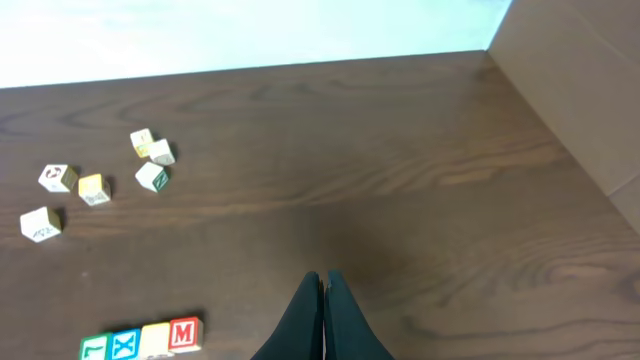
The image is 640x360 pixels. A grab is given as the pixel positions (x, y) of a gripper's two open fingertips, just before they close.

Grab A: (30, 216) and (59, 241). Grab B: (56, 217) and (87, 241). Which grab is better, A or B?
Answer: A

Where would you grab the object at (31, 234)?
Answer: [[22, 237], [67, 219]]

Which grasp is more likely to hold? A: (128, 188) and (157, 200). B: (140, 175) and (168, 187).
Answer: B

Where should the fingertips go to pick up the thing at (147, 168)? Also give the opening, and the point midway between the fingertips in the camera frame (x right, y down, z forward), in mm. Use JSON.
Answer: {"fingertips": [[134, 184], [174, 175]], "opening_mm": 59, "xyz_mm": [-251, 2, 500]}

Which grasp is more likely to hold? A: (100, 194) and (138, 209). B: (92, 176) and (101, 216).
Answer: B

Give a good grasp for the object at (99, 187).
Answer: [[80, 211], [119, 180]]

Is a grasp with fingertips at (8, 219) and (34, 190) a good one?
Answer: No

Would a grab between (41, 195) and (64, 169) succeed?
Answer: Yes

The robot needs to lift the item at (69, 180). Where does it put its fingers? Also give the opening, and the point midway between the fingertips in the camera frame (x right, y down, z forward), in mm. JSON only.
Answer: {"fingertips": [[54, 205], [72, 163]], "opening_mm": 78, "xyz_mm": [-385, 7, 488]}

